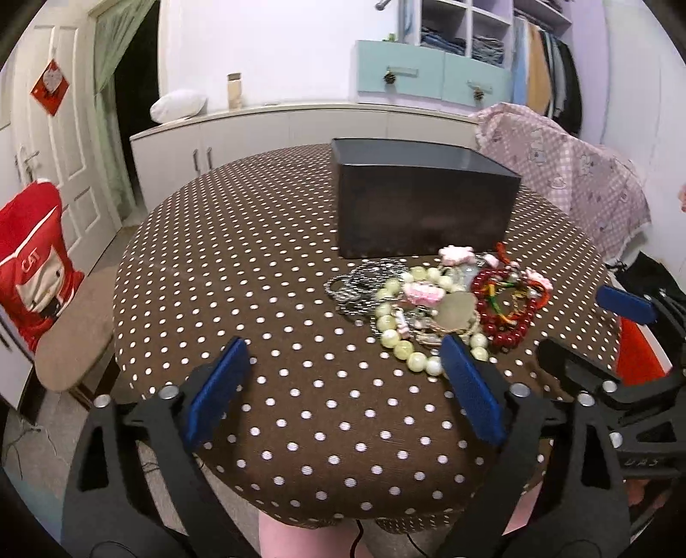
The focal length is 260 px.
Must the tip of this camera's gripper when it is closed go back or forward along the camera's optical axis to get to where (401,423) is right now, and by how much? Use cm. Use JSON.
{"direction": "back", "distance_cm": 3.6}

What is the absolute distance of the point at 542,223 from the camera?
0.808ft

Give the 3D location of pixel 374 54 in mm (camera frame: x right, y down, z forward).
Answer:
(119, -834, 798)

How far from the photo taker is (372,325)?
0.138 m

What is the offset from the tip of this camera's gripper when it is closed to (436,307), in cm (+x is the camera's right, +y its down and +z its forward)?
(4.9, -1.3, 0.4)

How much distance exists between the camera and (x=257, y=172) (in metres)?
0.344

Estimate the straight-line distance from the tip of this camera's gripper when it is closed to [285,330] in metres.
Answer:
0.031

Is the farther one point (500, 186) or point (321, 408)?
point (500, 186)

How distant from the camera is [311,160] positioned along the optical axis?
1.267 ft

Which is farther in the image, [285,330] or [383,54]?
[383,54]

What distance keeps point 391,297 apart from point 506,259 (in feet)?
0.369

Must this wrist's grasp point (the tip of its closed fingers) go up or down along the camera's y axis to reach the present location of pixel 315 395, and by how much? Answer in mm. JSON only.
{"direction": "down", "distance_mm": 22}

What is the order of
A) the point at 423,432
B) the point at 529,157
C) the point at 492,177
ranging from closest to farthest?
the point at 423,432 < the point at 492,177 < the point at 529,157

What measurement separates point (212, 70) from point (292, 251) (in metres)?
1.531

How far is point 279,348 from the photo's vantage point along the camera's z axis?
0.124 meters

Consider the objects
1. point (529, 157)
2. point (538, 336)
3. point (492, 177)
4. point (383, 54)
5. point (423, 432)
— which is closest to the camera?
point (423, 432)

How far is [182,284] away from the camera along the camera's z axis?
0.514 feet

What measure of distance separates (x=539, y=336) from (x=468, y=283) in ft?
0.197

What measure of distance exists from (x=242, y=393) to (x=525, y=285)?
187 mm

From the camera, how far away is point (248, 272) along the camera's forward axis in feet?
0.555

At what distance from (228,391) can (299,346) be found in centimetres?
4.8

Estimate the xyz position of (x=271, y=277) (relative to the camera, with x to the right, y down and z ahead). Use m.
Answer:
(-0.047, 0.008, 0.165)

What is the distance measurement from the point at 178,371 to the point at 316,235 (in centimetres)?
14.2

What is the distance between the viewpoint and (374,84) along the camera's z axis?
0.883 m

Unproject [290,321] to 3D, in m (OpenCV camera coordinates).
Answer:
(-0.029, 0.030, 0.138)

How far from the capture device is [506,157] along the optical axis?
2.774 ft

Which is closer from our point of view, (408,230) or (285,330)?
(285,330)
